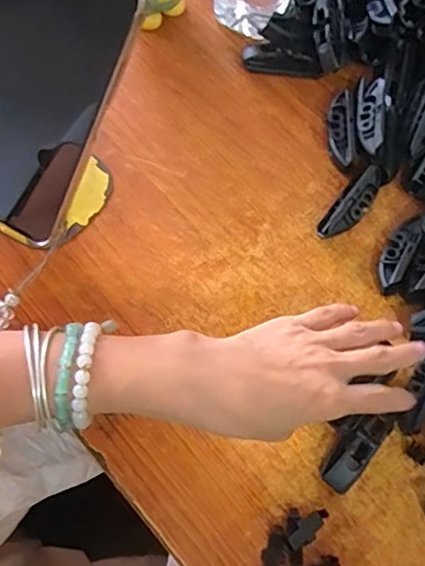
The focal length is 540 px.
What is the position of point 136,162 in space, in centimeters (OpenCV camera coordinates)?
(-5.9, -9.3, 42.0)

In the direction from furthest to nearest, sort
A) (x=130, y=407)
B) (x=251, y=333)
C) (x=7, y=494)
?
(x=7, y=494) → (x=251, y=333) → (x=130, y=407)

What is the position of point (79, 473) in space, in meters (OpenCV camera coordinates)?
(-0.116, 0.167, 0.464)

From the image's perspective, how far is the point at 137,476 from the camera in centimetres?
33.1

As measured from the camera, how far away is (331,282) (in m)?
0.40

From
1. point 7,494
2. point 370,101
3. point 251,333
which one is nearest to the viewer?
point 251,333

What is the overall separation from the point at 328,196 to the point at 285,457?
0.21m

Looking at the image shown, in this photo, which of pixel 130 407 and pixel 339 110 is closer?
pixel 130 407

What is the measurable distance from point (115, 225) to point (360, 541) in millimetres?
269

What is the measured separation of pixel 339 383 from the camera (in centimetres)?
30.3

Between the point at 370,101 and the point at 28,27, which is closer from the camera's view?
the point at 28,27

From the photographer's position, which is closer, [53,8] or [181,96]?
[53,8]

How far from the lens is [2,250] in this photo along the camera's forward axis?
0.38 m

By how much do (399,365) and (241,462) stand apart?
0.385 feet

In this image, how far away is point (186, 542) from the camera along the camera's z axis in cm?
32.0

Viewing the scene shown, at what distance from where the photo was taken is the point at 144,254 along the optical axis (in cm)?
39.0

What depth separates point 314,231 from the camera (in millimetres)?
418

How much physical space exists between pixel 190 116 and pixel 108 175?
3.58 inches

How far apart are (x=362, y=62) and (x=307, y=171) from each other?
0.391 feet

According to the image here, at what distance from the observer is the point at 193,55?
475 millimetres

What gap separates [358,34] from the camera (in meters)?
0.46

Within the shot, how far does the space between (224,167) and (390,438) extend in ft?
0.77

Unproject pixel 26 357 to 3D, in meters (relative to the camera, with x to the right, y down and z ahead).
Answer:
(-0.099, 0.040, 0.285)
